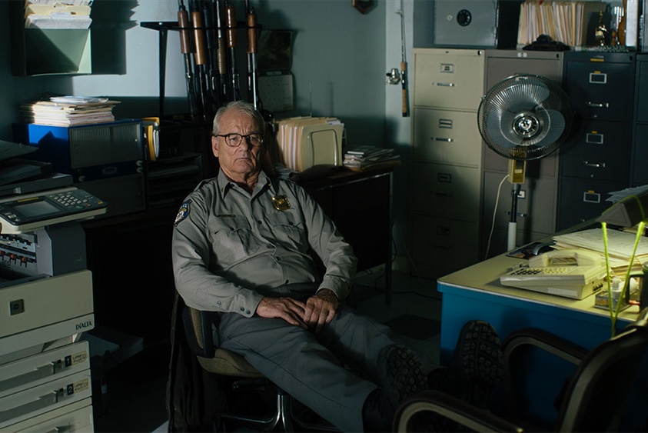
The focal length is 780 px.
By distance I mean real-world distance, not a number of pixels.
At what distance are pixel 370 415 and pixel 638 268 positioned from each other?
0.96 m

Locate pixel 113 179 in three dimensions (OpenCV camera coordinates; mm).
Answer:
(-879, -154, 3246)

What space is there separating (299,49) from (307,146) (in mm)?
831

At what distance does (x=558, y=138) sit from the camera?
406cm

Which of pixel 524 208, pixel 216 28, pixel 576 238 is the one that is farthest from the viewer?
pixel 524 208

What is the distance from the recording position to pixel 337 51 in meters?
4.95

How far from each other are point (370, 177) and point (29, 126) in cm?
195

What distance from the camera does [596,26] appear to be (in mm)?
4586

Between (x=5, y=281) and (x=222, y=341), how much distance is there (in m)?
0.79

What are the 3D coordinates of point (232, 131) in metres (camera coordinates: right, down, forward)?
(-0.35, -0.33, 2.97)

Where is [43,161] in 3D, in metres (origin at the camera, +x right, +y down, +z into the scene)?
(-1.10, -0.21, 3.06)

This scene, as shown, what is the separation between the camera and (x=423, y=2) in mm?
5082

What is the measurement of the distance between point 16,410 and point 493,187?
3.15 metres

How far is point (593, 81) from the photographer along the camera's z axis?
4.30 meters

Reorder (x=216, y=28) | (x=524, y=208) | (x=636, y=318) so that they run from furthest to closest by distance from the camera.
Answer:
(x=524, y=208), (x=216, y=28), (x=636, y=318)

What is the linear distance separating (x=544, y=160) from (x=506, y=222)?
0.46m

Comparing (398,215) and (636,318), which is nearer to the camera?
(636,318)

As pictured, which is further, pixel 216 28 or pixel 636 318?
pixel 216 28

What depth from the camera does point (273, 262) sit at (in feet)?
9.37

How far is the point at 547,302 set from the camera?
2250 millimetres

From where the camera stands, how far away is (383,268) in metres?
5.35

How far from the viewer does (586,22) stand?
4.52 meters
